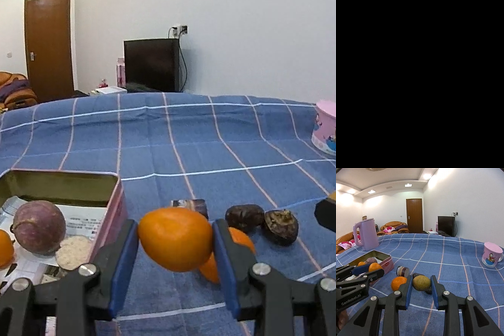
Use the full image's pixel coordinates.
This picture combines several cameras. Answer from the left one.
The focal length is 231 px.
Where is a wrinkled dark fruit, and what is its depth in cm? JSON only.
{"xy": [280, 227], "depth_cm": 19.4}
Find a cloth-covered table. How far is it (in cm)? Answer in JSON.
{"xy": [181, 143], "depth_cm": 38.5}
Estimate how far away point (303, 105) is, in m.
0.46
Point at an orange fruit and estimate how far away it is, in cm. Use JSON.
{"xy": [175, 238], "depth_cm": 10.3}
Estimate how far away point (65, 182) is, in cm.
22.4
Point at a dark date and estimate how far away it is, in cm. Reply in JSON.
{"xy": [244, 216], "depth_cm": 19.9}
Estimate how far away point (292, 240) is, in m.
0.19
